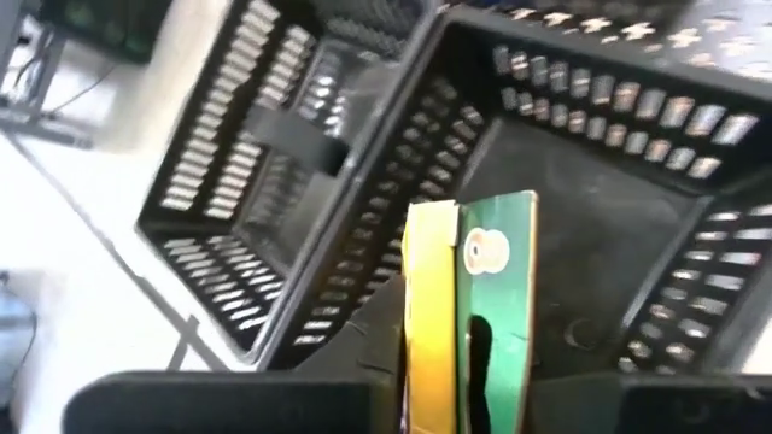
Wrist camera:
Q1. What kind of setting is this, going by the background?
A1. It looks like an indoor space with a bright, pale floor crossed by dark lines.

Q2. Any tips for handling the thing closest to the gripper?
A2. Grip it lightly across its thin sides so the flat box doesn't get crushed or bent.

Q3. How far into the scene is the yellow-and-green flat box @ (469, 300), counting from the camera?
A3. 64 mm.

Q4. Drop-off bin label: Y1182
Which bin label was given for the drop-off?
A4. The drop-off bin label is Y1182.

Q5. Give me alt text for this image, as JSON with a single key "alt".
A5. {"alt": "Wrist-camera view of a yellow and green flat item between dark gripper fingers, with black slotted plastic baskets behind it"}

